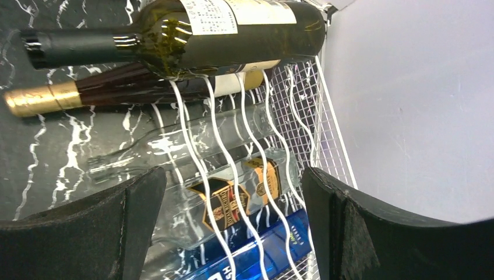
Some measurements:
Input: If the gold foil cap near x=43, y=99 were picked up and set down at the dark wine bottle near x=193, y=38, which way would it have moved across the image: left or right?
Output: right
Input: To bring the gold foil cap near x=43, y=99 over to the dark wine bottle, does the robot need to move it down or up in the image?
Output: up
